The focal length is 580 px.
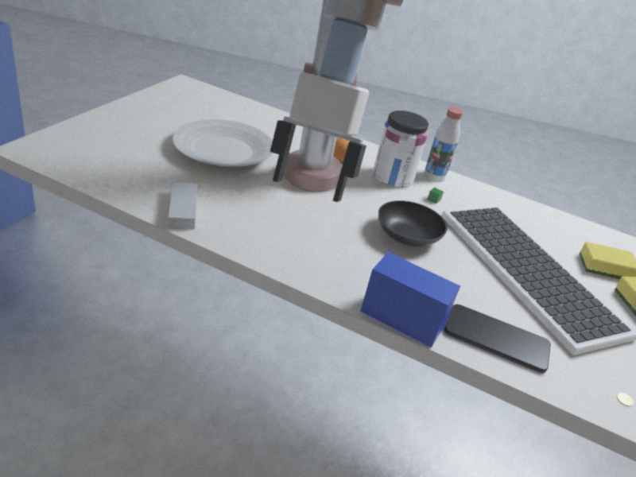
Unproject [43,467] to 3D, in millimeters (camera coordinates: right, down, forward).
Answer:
(-568, 473, 1190)

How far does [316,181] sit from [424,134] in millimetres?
229

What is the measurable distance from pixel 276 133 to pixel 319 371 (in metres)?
0.959

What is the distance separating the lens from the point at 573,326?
855 millimetres

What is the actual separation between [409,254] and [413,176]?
9.30 inches

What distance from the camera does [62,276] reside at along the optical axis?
1.654 m

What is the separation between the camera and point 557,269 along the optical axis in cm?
97.0

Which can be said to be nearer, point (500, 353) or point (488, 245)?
point (500, 353)

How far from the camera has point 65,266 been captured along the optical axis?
1688 millimetres

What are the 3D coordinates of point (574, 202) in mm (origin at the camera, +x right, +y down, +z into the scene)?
(1147, -162, 2574)

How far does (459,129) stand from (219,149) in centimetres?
47.7

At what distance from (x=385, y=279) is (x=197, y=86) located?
2.747 feet

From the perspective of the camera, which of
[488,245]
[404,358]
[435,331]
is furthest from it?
[404,358]

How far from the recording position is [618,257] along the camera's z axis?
3.321 feet

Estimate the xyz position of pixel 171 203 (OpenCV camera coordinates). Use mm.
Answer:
(-238, -57, 933)

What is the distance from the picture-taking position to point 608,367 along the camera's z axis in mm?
819

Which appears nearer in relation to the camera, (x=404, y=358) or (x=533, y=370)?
(x=533, y=370)

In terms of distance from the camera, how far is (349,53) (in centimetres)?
64.5

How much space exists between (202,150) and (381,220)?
1.296ft

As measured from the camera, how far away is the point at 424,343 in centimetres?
79.3

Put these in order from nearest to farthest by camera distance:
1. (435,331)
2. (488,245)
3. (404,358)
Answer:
(435,331) < (488,245) < (404,358)

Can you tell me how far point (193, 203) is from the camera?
942mm
